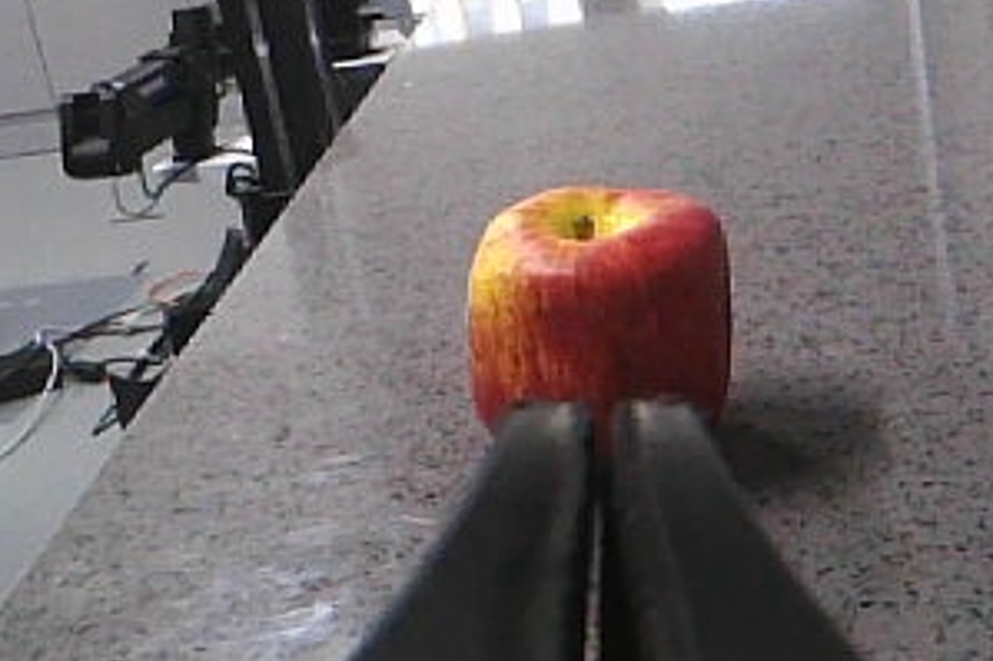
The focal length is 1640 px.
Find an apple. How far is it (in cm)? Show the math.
Position in the image: (599, 280)
Endpoints: (469, 313), (728, 313)
Span in pixels = 728 − 469 = 259 px
Physical span ≈ 6.2 cm
Depth = focal length × physical span ÷ span in pixels = 1640 × 6.2 ÷ 259 = 39.3 cm
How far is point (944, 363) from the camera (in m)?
0.44
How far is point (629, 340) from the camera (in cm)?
37.9
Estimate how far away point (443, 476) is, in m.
0.42
